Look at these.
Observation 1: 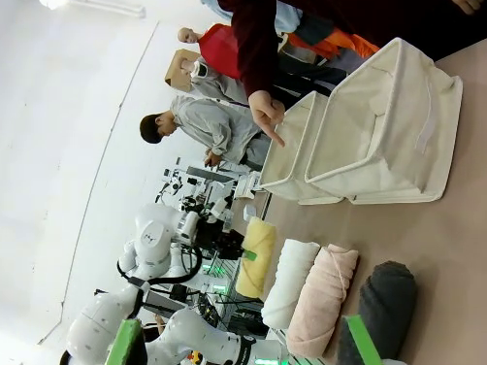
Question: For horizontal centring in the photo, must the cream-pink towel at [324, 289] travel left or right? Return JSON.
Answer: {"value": "left"}

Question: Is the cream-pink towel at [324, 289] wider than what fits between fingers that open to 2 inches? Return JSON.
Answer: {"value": true}

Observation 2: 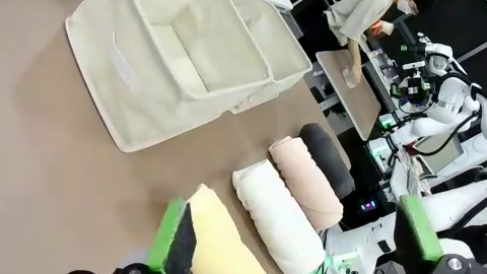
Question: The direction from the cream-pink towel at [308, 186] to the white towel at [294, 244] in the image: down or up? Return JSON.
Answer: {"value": "down"}

